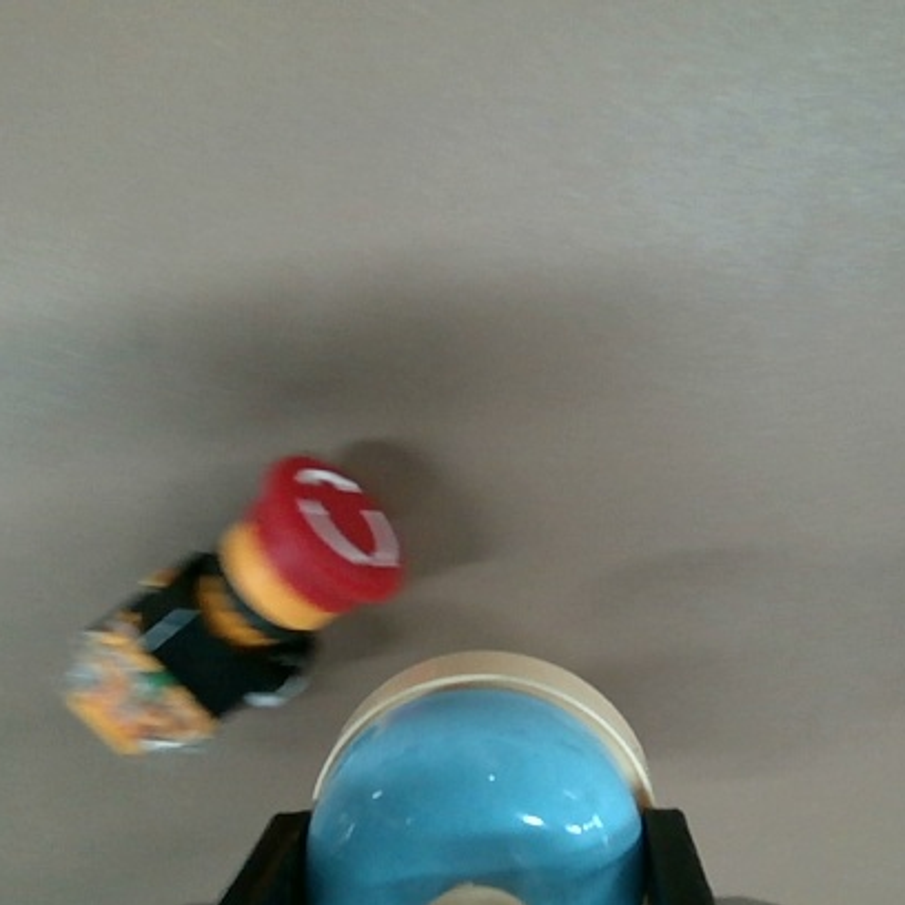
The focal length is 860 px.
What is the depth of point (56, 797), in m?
0.24
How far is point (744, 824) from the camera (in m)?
0.23
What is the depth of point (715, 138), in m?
0.18
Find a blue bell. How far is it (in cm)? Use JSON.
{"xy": [478, 888], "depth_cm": 12.5}
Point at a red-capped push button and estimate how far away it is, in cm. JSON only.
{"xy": [240, 611], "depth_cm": 18.8}
